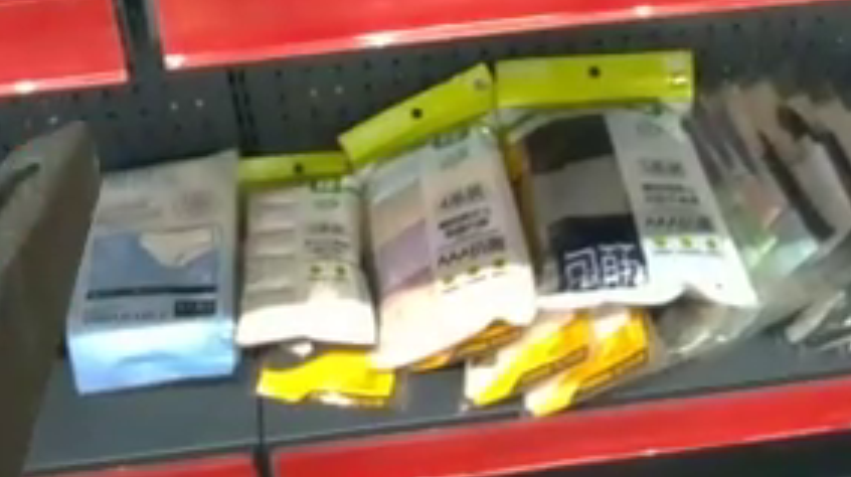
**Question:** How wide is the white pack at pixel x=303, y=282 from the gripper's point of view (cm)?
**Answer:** Around 8.5 centimeters.

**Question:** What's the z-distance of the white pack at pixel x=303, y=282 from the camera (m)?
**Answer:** Around 0.713 meters.

